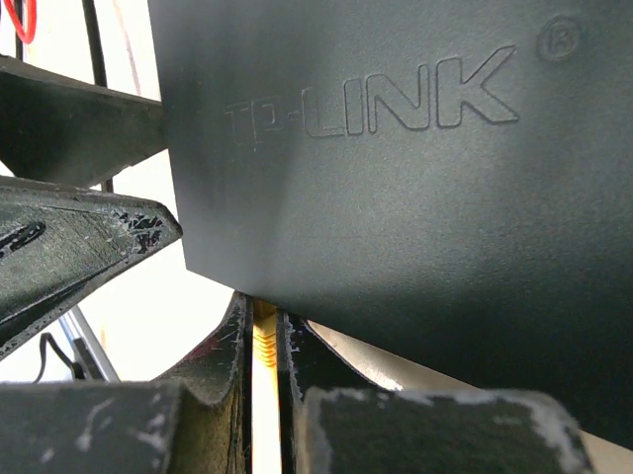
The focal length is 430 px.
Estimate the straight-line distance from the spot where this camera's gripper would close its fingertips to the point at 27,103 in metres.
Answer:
0.123

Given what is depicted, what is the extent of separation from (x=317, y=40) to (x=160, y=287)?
0.676 feet

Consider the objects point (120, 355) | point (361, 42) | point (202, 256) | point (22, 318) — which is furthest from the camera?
point (120, 355)

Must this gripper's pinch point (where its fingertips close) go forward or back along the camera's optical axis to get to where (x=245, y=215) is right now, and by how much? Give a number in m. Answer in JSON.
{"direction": "back", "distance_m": 0.030}

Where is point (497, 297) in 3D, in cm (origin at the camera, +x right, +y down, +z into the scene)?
(2.9, 1.0, 7.1)

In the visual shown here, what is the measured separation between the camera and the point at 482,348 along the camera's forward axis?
75 mm

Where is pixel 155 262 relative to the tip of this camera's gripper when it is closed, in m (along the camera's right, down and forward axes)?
(-0.080, -0.006, 0.102)

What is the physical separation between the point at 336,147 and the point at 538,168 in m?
0.038

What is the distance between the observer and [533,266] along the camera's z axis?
0.215 ft

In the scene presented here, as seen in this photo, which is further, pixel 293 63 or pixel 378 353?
pixel 378 353

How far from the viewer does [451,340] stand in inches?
3.11

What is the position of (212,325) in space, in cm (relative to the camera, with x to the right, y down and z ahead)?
(-5.2, 4.4, 20.9)

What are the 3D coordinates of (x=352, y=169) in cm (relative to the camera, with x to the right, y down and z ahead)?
(0.7, -1.3, 8.6)

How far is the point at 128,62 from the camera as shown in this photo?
0.725ft

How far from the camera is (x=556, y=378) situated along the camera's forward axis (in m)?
0.067

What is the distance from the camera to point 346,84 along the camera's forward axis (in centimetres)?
8.2

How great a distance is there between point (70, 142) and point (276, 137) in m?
0.119

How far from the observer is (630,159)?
0.177 feet

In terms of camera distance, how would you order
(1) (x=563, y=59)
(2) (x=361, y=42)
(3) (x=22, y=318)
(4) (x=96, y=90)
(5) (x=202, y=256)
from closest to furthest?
(1) (x=563, y=59), (2) (x=361, y=42), (3) (x=22, y=318), (5) (x=202, y=256), (4) (x=96, y=90)

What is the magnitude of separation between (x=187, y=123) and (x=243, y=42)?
0.129 ft

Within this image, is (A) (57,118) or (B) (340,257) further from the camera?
(A) (57,118)

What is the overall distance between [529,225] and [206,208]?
0.096 m

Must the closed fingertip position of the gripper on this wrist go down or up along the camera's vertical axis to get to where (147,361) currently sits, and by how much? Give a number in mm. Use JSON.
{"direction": "down", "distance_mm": 72}

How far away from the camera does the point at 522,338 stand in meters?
0.069

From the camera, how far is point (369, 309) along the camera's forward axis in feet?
0.301

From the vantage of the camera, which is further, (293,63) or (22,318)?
(22,318)

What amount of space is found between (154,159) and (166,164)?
15mm
